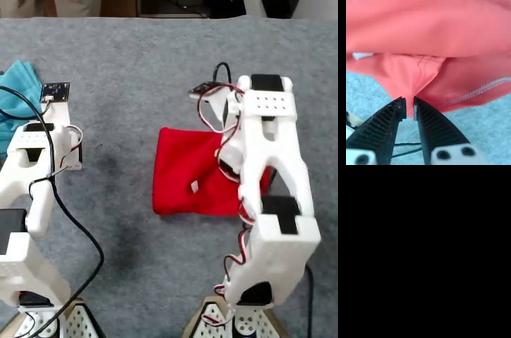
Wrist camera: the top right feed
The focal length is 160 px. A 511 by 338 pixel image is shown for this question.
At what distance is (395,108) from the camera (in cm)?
11.5

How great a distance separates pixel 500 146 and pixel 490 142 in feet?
0.053

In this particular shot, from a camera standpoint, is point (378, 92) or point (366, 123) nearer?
point (366, 123)

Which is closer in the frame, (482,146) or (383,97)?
(383,97)

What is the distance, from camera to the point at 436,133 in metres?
0.093

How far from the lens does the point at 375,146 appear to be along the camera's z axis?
3.18 inches

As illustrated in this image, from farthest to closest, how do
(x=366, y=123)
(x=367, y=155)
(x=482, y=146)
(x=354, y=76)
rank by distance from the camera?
(x=482, y=146)
(x=354, y=76)
(x=366, y=123)
(x=367, y=155)

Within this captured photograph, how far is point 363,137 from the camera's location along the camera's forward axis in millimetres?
86

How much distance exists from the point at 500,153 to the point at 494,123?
7.2cm

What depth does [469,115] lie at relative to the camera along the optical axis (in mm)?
208

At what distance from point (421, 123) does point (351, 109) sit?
171mm

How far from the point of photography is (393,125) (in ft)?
0.340

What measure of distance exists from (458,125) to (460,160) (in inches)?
6.08

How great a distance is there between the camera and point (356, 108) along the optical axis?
22.9 cm

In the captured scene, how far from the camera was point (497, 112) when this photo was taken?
198 millimetres

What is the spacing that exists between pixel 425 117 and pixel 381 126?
0.030 metres

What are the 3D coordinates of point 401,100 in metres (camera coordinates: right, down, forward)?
(-0.023, 0.015, 0.129)

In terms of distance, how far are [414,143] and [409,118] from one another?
0.066 m

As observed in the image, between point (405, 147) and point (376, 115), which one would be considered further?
point (405, 147)

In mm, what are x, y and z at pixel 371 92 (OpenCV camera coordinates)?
(-76, 14, 205)

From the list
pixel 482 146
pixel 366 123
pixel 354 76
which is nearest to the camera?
pixel 366 123

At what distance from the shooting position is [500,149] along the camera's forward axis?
9.54 inches

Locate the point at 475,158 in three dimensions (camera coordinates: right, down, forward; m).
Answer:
(0.022, 0.035, 0.075)
